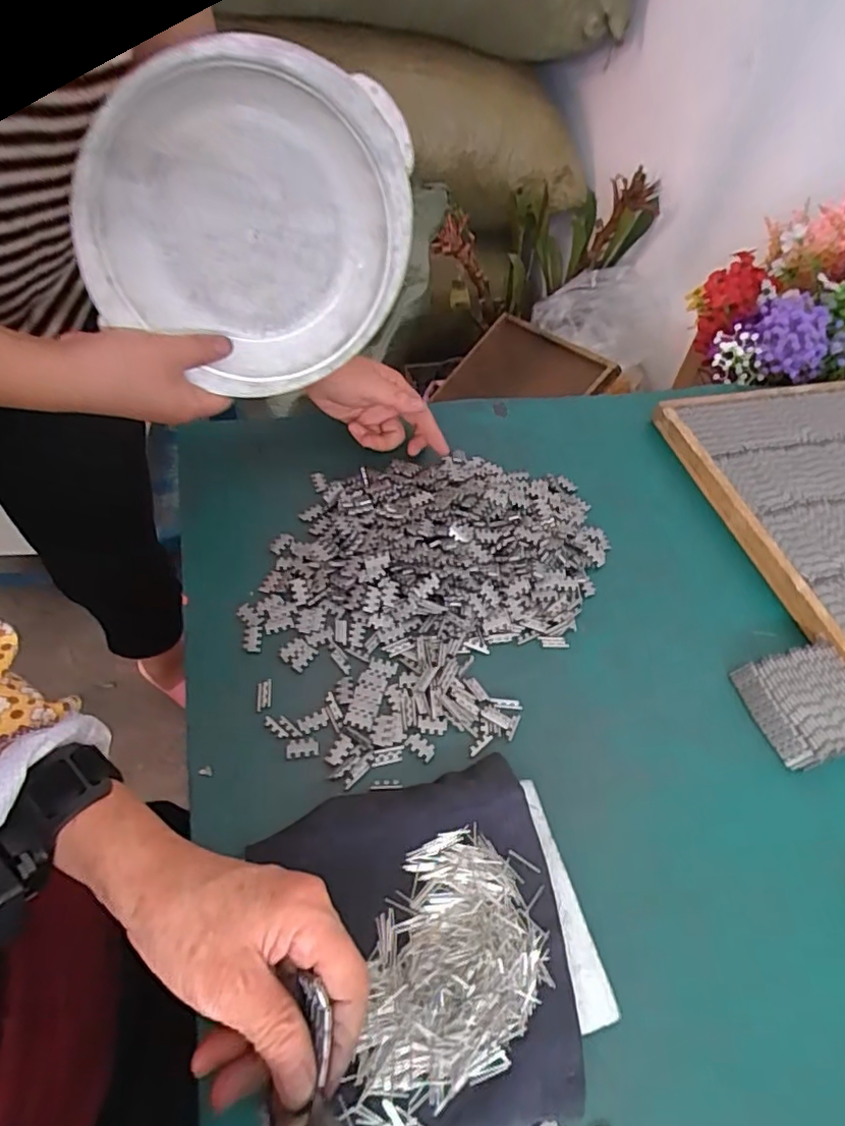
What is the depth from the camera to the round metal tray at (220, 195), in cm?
41.7
